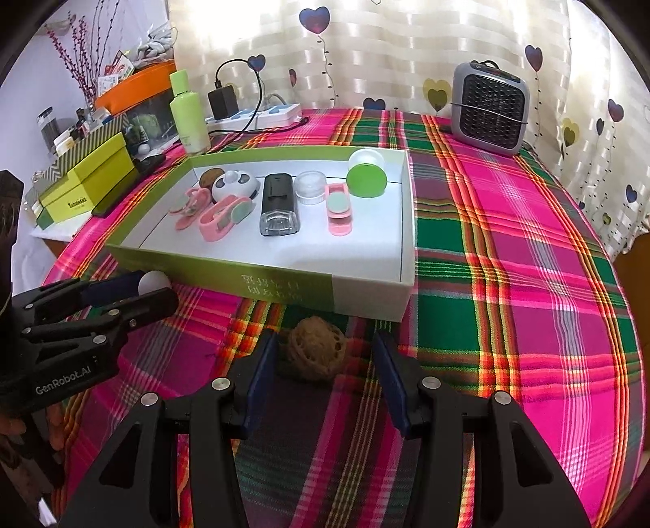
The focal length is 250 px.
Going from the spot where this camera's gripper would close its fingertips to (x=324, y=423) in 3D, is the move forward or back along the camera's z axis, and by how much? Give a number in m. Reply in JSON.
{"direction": "back", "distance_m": 0.027}

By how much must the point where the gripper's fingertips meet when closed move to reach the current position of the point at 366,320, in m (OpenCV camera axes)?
(0.023, -0.010, 0.005)

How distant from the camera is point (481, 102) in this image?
0.229m

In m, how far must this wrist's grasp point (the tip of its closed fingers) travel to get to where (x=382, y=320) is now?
0.033

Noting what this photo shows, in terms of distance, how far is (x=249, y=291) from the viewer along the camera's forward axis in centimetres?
14.2

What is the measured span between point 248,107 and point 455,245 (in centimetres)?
58.3

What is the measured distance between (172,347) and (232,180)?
15.5cm

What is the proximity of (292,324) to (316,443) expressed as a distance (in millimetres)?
67

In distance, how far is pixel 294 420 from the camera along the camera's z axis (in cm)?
10.5

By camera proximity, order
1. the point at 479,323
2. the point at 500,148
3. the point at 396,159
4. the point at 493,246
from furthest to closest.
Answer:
1. the point at 500,148
2. the point at 396,159
3. the point at 493,246
4. the point at 479,323

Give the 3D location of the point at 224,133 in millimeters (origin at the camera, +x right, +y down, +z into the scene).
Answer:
(-188, -264, 397)

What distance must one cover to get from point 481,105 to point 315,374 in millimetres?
373

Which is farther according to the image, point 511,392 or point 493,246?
point 493,246

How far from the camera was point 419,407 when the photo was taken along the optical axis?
0.067 metres

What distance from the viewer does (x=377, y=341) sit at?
10.8 cm

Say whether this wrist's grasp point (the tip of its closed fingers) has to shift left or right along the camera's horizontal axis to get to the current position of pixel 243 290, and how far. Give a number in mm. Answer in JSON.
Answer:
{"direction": "left", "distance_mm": 48}

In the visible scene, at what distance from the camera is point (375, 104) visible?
1.351 ft

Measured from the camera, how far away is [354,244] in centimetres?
17.2

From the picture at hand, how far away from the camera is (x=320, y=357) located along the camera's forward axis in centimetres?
9.9

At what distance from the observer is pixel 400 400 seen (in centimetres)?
7.2

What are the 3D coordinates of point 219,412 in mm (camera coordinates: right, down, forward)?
(-31, 42, 62)

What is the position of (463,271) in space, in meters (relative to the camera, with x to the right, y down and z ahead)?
(0.094, -0.001, 0.148)

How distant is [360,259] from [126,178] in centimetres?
43.7

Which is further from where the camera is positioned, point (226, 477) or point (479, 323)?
point (479, 323)

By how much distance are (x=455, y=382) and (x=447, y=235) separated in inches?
4.32

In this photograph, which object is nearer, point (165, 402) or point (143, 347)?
point (165, 402)

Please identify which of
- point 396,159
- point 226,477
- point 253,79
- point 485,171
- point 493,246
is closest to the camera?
point 226,477
